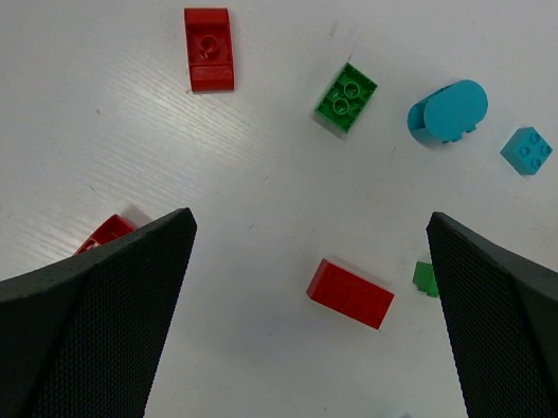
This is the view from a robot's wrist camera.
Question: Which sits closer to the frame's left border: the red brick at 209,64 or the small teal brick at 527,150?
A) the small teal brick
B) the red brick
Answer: B

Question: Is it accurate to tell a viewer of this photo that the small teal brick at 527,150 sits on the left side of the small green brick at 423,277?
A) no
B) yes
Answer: A

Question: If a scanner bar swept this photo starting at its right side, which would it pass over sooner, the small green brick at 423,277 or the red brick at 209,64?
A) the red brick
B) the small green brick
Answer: B

